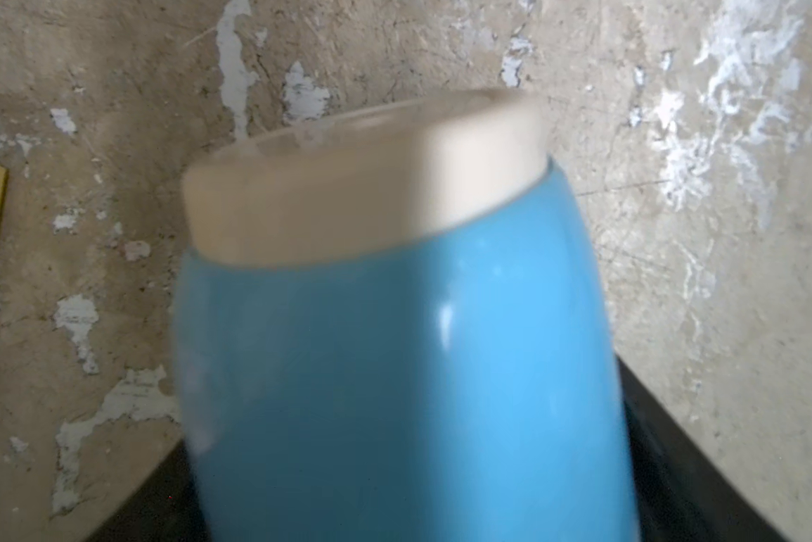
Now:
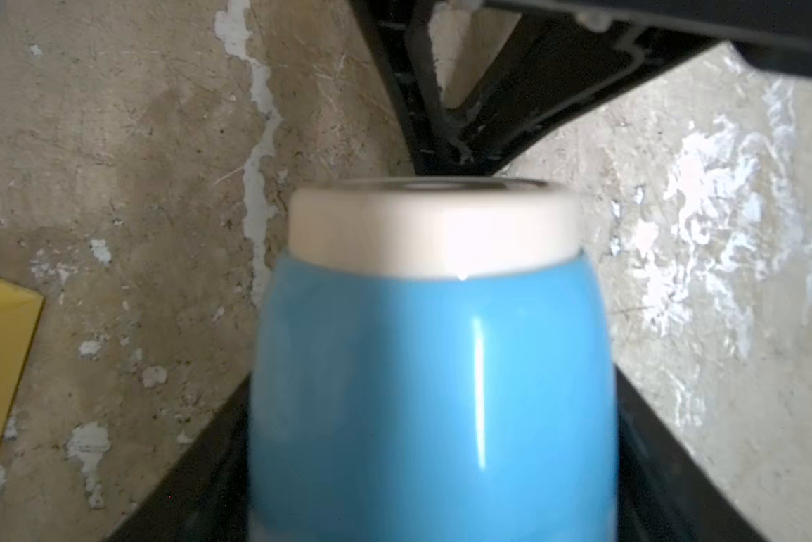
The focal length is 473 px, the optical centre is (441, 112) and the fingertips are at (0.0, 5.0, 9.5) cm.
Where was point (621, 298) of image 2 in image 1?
[637, 171]
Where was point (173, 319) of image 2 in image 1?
[151, 193]
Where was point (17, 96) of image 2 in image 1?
out of view
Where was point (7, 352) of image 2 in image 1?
out of view
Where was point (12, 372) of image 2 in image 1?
out of view
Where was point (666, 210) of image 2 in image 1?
[695, 77]
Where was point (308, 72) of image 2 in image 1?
out of view
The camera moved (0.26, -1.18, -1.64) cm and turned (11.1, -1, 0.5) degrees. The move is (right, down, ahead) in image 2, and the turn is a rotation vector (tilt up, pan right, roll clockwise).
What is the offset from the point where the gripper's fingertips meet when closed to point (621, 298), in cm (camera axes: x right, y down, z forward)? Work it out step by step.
In image 1: (637, 171)
Lens distortion: small
With the camera's turn undone = (637, 171) rotated by (-11.1, 1, -0.5) degrees = (657, 267)
Disparity in x = 657 - 621 = 36 px
Pixels from centre = 657 - 441 = 216 px
Depth = (focal length * move right - pixels from centre * move ahead) / disparity = (473 * 0.26 - 216 * (-1.64)) / 36 = (122.98 - (-354.24)) / 36 = 477.22 / 36 = 13.3 cm
Right of the camera ~ 5.0 cm
Down from the camera ~ 4.9 cm
From the fingertips = (right, down, depth) - fingertips = (5.0, 4.9, 13.3) - (0.0, 5.0, 9.5) = (5.0, -0.1, 3.8) cm
Between the fingers? no
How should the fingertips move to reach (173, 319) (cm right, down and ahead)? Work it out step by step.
In image 1: (151, 193)
Lens distortion: small, but non-square pixels can throw off triangulation
Depth by eye ~ 14.5 cm
Right of the camera ~ -8.2 cm
Down from the camera ~ 6.0 cm
From the fingertips = (right, down, depth) - fingertips = (-8.2, 6.0, 14.5) - (0.0, 5.0, 9.5) = (-8.2, 1.0, 5.0) cm
Between the fingers? no
